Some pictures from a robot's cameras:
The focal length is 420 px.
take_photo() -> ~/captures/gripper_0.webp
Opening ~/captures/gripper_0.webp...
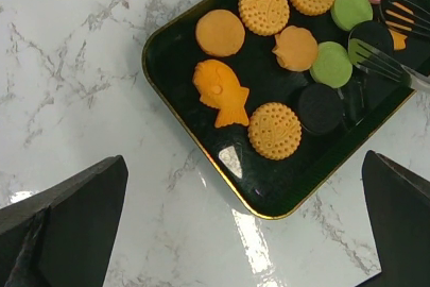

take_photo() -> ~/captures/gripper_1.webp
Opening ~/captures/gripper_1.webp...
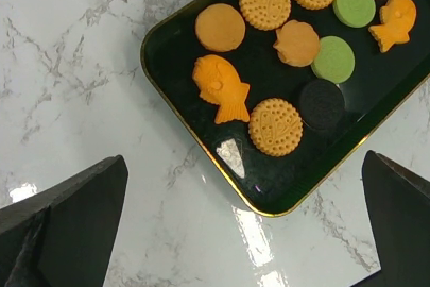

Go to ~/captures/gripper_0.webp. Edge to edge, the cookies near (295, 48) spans 0.04 m.
